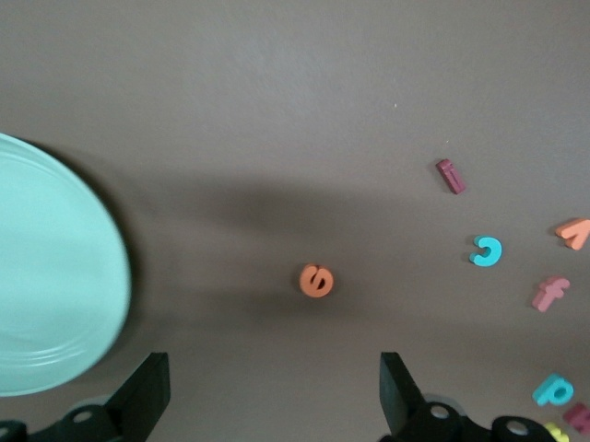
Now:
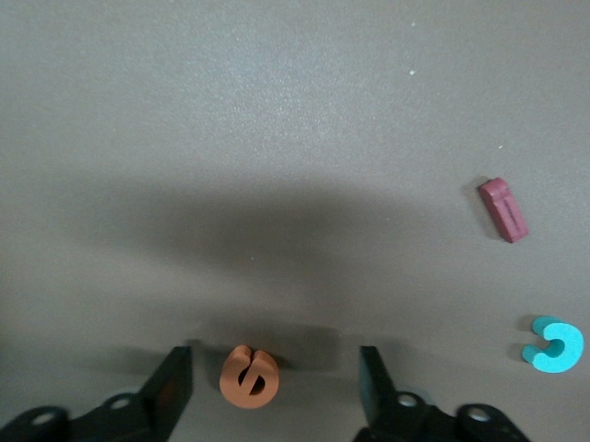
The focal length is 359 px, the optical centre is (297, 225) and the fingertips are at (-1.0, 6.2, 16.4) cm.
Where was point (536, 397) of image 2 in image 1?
[480, 282]
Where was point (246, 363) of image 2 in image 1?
[315, 271]
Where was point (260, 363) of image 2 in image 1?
[323, 271]
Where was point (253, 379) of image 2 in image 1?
[318, 280]
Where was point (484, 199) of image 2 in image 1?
[440, 170]
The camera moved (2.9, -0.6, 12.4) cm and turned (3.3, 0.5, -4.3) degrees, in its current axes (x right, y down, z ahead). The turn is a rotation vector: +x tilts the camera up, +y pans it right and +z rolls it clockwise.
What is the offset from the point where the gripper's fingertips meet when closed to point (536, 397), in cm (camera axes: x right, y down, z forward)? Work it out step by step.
Same point in image 1: (480, 282)
Lens distortion: small
Without the rotation = (480, 282) rotated by (-3.3, -0.5, 4.3) degrees = (473, 317)
Parallax in y = 317 - 397 = -80 px
Pixels from centre = 317 - 225 = 92 px
Depth = (focal length × move down - pixels from centre × move ahead) / parallax = (359 × (-0.6) - 92 × 12.4) / (-80) = (-215.4 - 1140.8) / (-80) = -1356.2 / (-80) = 17.0 cm
Right of the camera ≈ 11.5 cm
Down from the camera ≈ 8.3 cm
From the fingertips = (right, down, depth) - fingertips = (11.5, 8.3, 17.0) - (-1.0, 6.2, 16.4) = (12.5, 2.1, 0.6) cm
Would the fingertips close on that exact spot? no
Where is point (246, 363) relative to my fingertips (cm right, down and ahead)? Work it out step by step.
Same point in image 1: (315, 271)
Lens distortion: small
Without the rotation = (315, 271) rotated by (-3.3, -0.5, 4.3) degrees = (308, 293)
Parallax in y = 293 - 363 = -70 px
Pixels from centre = 293 - 225 = 68 px
Depth = (focal length × move down - pixels from centre × move ahead) / parallax = (359 × (-0.6) - 68 × 12.4) / (-70) = (-215.4 - 843.2) / (-70) = -1058.6 / (-70) = 15.1 cm
Right of the camera = (x - centre x) × depth / focal length = (246 - 297) × 15.1 / 359 = -2.1 cm
Down from the camera = (y - centre y) × depth / focal length = (363 - 225) × 15.1 / 359 = 5.8 cm
From the fingertips = (right, down, depth) - fingertips = (-2.1, 5.8, 15.1) - (-1.0, 6.2, 16.4) = (-1.1, -0.4, -1.3) cm
Would the fingertips close on that exact spot? yes
